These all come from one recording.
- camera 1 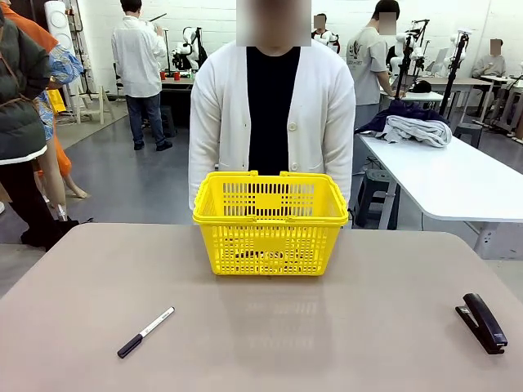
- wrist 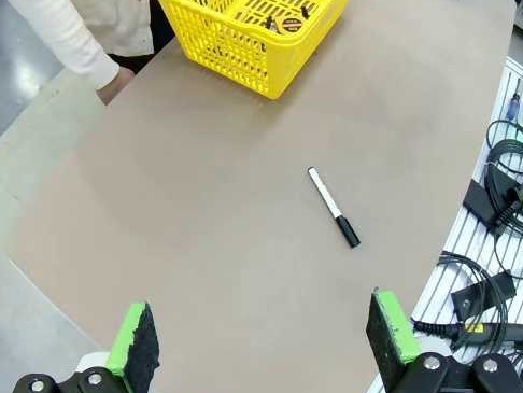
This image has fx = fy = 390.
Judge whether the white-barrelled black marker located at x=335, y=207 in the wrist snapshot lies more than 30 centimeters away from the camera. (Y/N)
Y.
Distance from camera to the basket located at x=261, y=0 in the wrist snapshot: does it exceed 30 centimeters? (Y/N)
Y.
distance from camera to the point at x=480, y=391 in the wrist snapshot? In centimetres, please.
It's 9.1 centimeters away.
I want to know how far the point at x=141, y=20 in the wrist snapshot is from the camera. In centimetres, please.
73.1 centimeters, roughly.
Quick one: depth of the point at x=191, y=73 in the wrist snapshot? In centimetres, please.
About 65.6 centimeters from the camera.
